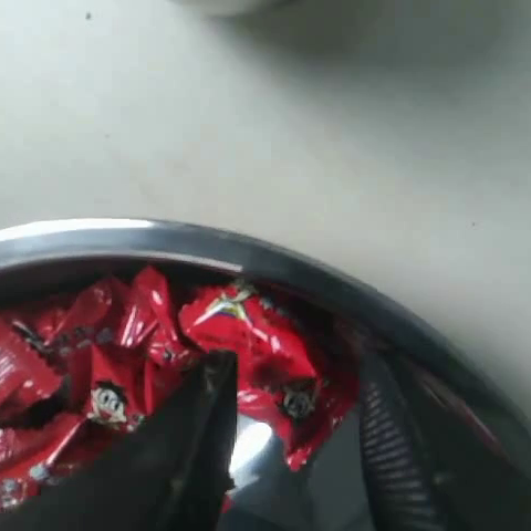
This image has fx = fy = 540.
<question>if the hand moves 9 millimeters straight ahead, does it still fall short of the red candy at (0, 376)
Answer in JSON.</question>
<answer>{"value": true}</answer>
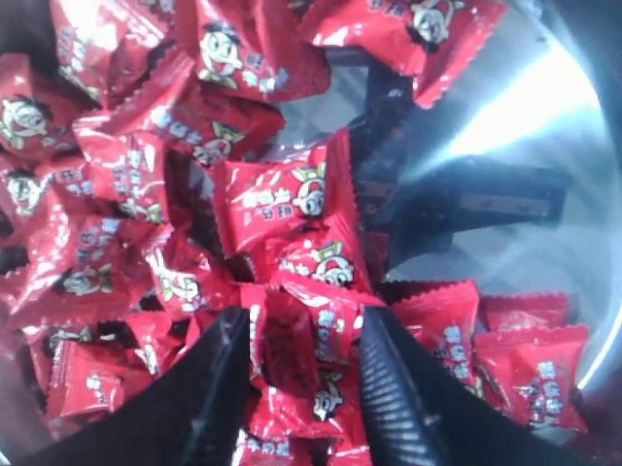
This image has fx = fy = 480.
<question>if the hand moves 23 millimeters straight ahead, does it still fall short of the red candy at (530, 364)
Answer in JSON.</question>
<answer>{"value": false}</answer>
